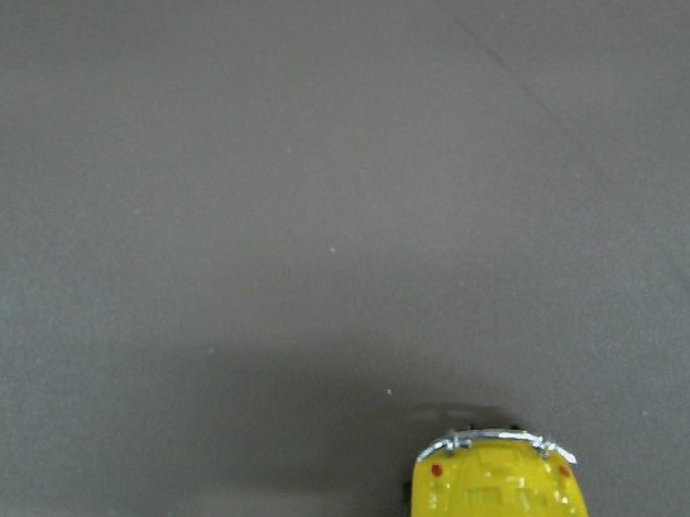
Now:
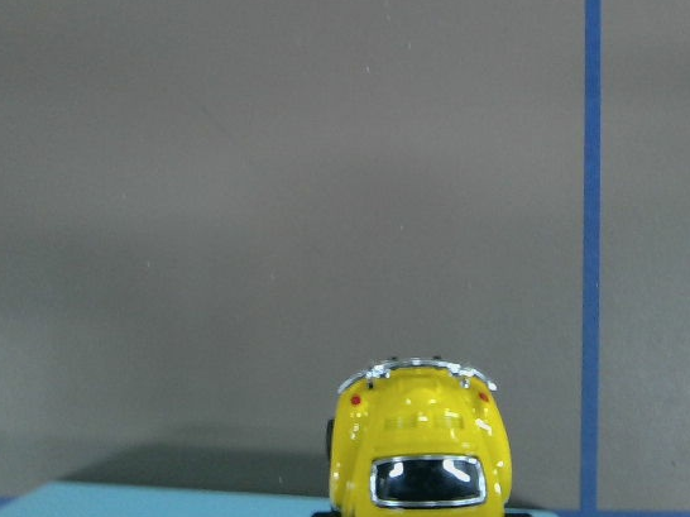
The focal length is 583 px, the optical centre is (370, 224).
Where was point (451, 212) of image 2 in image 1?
out of view
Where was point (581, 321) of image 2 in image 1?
out of view
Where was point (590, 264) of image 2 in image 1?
out of view
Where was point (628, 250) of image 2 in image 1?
out of view
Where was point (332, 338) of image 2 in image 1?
out of view
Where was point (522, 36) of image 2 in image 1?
out of view
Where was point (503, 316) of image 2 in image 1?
out of view
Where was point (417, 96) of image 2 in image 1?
out of view
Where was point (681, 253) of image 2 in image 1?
out of view
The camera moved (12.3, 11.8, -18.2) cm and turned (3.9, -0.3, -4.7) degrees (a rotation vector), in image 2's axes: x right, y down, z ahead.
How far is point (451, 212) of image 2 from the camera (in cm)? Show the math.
In image 1: out of view, so can't triangulate
Depth by eye ≈ 34.8 cm
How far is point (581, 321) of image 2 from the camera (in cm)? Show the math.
In image 1: out of view, so can't triangulate
Depth by eye ≈ 34.4 cm
